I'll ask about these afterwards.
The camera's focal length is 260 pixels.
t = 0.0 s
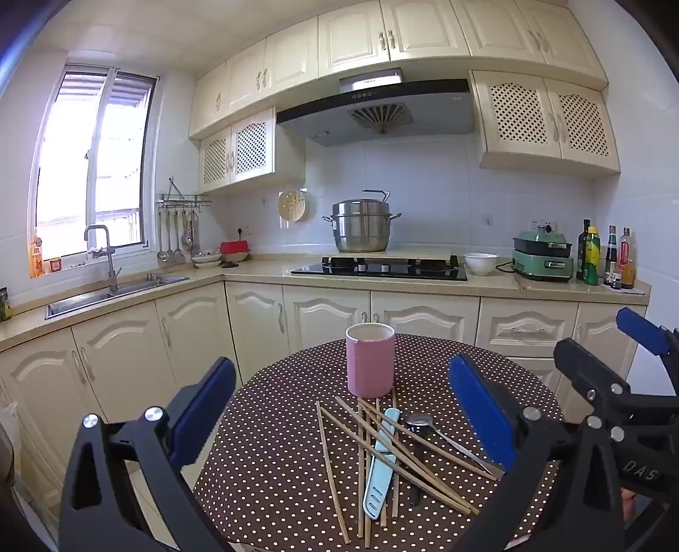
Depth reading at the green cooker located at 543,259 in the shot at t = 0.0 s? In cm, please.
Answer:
About 79.0cm.
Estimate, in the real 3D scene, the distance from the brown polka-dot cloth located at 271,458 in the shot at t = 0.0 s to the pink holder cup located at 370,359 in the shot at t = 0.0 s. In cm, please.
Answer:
About 21.3cm.
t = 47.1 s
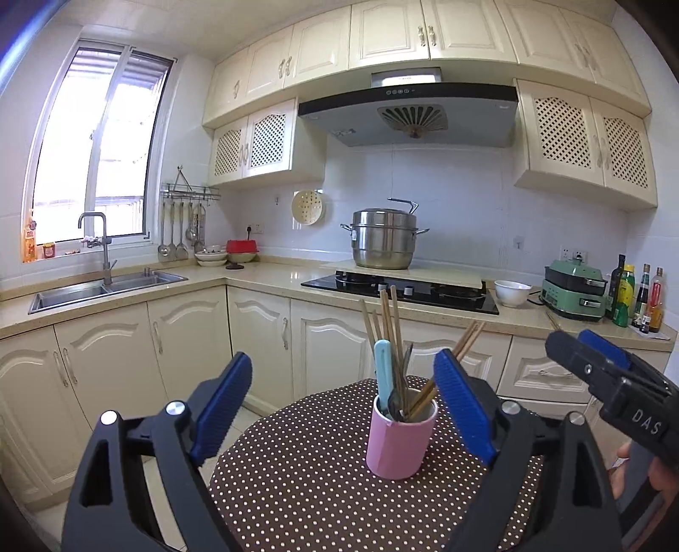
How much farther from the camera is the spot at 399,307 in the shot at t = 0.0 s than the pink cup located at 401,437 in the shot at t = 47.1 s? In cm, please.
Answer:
69.5cm.
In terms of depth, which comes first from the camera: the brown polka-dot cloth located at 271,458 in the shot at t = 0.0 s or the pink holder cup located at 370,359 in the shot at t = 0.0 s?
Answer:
The brown polka-dot cloth.
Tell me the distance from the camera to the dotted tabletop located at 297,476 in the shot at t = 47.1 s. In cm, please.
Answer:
About 27.6cm.
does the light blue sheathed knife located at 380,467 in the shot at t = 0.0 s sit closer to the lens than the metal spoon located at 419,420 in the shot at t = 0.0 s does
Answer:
Yes.
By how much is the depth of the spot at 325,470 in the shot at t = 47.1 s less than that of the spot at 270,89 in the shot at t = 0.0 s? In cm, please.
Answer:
84.8cm.
